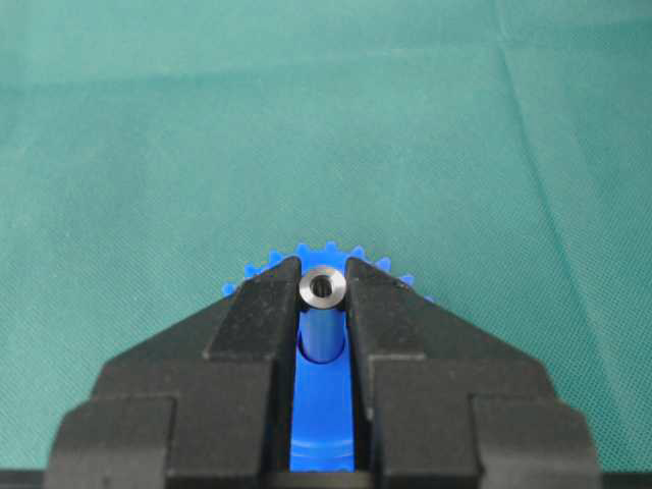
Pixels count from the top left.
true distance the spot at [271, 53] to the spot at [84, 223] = 11 cm
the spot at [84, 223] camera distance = 26 cm
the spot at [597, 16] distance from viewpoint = 30 cm
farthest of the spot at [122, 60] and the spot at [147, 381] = The spot at [122, 60]
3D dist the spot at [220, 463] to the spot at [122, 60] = 25 cm
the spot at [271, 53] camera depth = 29 cm
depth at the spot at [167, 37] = 30 cm
